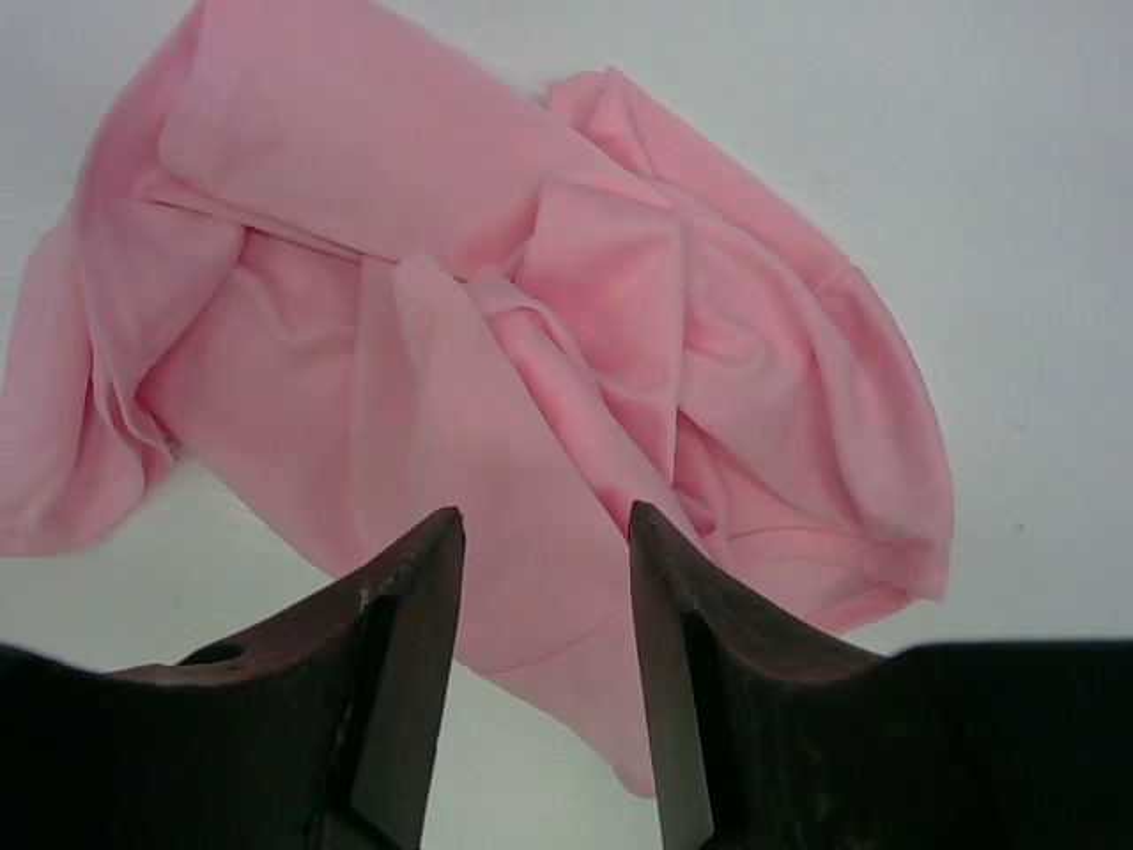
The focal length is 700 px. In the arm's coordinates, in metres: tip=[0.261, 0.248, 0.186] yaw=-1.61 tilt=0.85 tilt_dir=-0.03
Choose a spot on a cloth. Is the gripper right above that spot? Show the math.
Cloth: pixel (347, 273)
Spot straight below the gripper: (554, 489)
Error right in the image ≈ -0.088 m
Error up in the image ≈ 0.082 m
Image right, in the arm's axes = (cos(yaw), sin(yaw)) = (cos(-1.61), sin(-1.61)) = (-0.039, -0.999)
Image up, in the arm's axes = (-sin(yaw), cos(yaw)) = (0.999, -0.039)
Move = error right × image right + error up × image up = -0.088 × (-0.039, -0.999) + 0.082 × (0.999, -0.039) = (0.085, 0.085) m
New position = tip + move = (0.261, 0.248) + (0.085, 0.085) = (0.346, 0.333) m
Distance to move = √(0.085² + 0.085²) = 0.120 m
Lined up (within 0.02 m)? 0.120 ≥ 0.02, so no
